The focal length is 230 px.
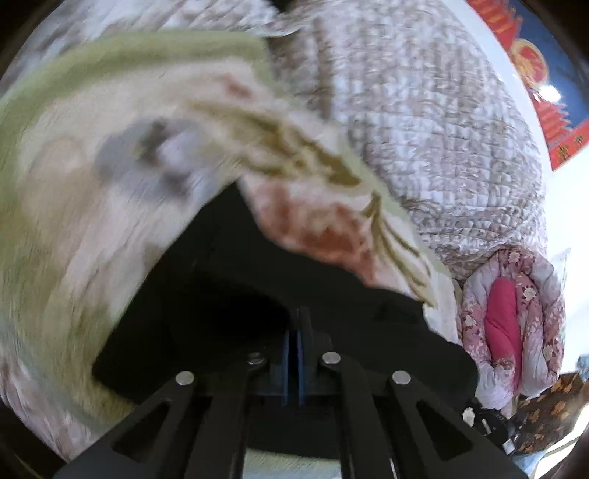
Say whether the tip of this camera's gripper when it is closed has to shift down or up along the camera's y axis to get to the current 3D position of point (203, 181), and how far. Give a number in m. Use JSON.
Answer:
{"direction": "up", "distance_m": 0.082}

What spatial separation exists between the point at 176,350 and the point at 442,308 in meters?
0.531

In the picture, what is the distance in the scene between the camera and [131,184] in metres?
0.104

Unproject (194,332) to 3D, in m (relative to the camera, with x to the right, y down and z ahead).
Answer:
(-0.050, 0.041, 0.105)

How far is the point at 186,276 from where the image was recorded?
11.0 cm

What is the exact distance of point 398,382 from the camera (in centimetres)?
6.2

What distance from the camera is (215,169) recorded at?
0.147m

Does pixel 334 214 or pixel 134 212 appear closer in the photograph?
pixel 134 212

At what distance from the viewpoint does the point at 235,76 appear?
0.724ft

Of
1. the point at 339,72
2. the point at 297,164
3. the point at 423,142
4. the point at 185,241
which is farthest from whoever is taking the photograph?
the point at 423,142

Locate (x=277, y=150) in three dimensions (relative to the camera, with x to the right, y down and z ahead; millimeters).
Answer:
(-14, -109, 222)

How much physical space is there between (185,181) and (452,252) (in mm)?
690

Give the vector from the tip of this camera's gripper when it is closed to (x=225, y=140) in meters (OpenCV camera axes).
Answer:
(-0.055, -0.129, 0.036)

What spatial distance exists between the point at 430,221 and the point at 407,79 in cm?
35.3

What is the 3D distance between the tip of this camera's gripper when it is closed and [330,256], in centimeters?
11.2

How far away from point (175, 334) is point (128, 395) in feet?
0.142

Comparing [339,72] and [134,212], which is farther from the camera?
[339,72]

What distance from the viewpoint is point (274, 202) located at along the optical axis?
209mm

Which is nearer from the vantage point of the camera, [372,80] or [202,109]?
[202,109]

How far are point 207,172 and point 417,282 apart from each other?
1.237 ft

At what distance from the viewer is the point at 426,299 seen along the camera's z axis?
35.9 cm

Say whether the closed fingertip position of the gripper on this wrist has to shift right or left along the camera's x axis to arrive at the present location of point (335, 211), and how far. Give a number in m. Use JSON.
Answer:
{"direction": "right", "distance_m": 0.057}

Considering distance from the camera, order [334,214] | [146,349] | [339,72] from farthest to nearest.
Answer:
[339,72] > [334,214] > [146,349]

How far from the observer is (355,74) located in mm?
322

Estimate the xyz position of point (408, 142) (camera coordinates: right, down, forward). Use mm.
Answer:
(250, -238, 395)

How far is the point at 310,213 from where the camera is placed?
255mm

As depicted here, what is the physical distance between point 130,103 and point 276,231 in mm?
180
